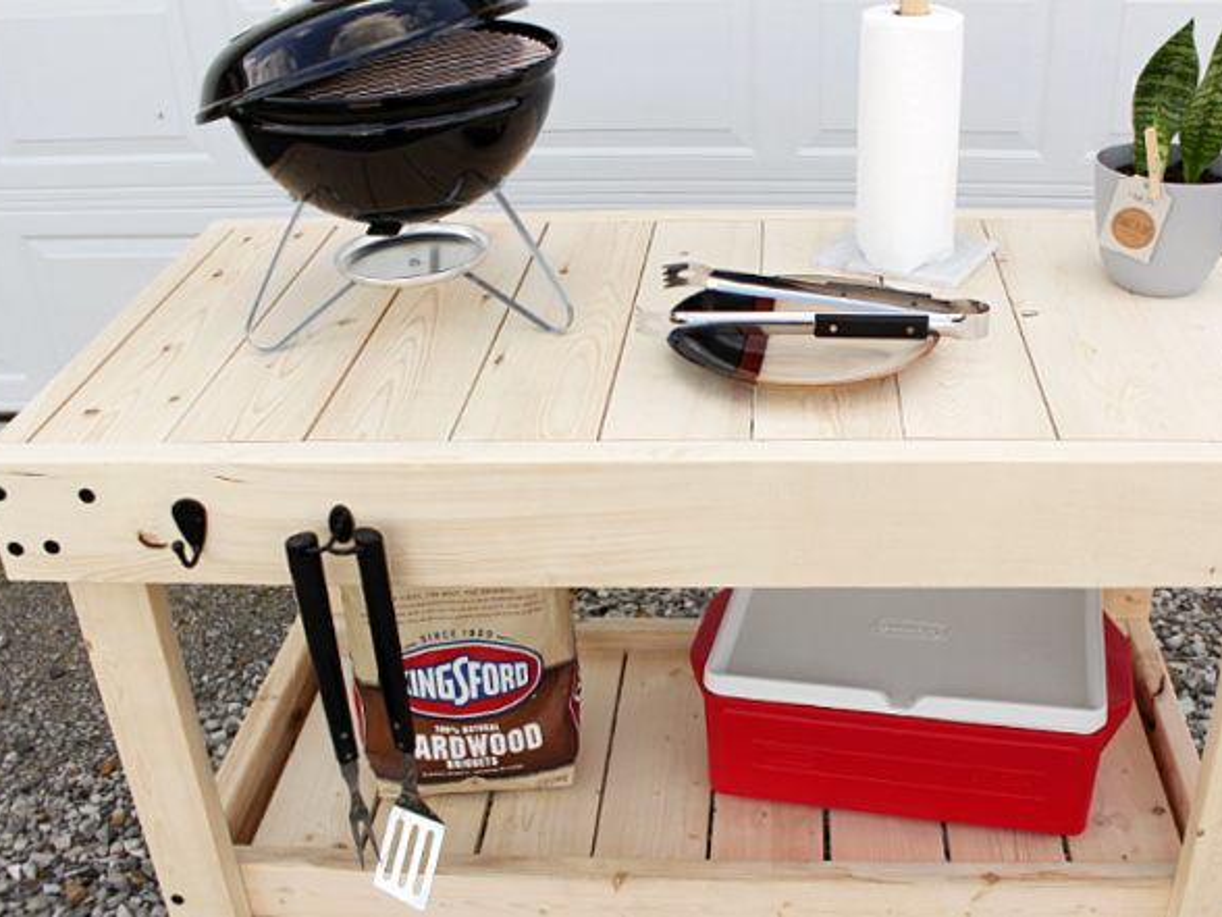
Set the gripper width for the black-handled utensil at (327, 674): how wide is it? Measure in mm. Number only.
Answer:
27
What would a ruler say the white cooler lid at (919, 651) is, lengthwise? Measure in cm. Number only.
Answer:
48.6
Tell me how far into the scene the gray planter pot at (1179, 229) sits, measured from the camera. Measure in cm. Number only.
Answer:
209.3
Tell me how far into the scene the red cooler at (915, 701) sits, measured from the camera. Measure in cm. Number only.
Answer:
225.3
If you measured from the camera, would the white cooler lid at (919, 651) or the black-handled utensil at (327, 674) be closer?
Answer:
black-handled utensil
